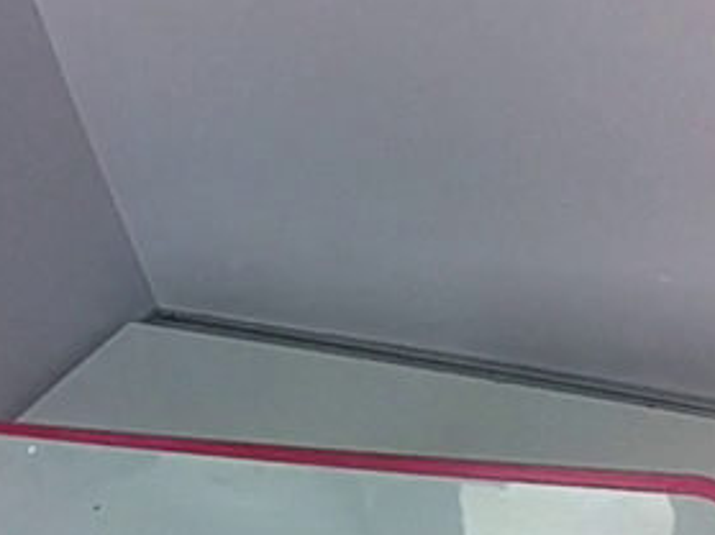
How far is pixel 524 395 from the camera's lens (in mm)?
689

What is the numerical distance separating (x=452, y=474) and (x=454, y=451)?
1.268 feet

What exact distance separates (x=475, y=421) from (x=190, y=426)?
0.264m

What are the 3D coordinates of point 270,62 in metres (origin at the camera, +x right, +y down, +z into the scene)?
(-0.075, -0.178, 0.750)

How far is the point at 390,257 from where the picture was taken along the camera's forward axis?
78.7 cm

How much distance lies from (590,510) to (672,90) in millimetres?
381

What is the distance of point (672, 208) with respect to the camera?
59.5 centimetres

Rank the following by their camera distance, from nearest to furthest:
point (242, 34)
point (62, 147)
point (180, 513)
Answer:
point (180, 513), point (242, 34), point (62, 147)

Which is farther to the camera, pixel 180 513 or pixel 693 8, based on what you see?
pixel 693 8

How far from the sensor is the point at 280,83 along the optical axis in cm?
75.5

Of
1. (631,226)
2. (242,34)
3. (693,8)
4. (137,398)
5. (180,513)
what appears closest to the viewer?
(180,513)

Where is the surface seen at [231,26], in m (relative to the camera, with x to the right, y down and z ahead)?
(-0.109, -0.213, 0.755)

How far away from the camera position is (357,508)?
0.940 feet

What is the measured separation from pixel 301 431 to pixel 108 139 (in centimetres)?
42.4

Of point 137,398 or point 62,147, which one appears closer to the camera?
point 137,398

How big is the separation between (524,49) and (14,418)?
2.176 feet

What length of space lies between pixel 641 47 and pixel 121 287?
68.8 cm

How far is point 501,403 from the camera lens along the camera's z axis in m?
0.688

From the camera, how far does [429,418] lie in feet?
2.280

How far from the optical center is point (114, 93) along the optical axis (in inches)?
35.48

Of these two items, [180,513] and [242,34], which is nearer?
[180,513]

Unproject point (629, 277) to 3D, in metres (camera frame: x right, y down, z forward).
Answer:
(0.204, 0.005, 0.646)

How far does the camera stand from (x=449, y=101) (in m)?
0.664
